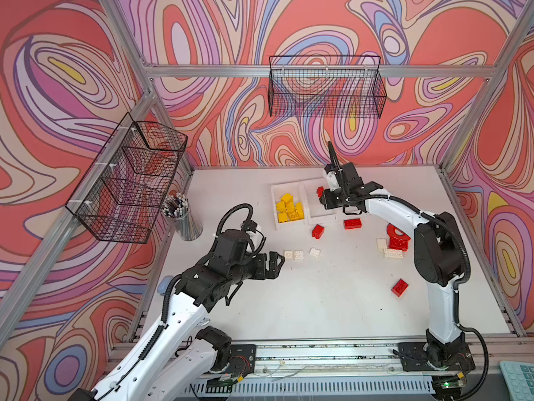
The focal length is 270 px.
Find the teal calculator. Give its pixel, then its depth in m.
(533, 382), 0.697 m
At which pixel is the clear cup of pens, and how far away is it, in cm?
(176, 207), 88.5 cm
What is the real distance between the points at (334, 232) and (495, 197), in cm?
58.5
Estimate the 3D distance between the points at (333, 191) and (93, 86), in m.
0.740
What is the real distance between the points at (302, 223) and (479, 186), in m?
0.704
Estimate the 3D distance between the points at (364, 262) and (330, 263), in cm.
12.1
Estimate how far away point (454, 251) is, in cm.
55.8
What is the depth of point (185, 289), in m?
0.503
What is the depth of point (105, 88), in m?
0.765
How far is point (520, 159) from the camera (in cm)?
84.1
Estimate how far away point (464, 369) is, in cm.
72.5
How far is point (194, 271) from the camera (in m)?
0.527
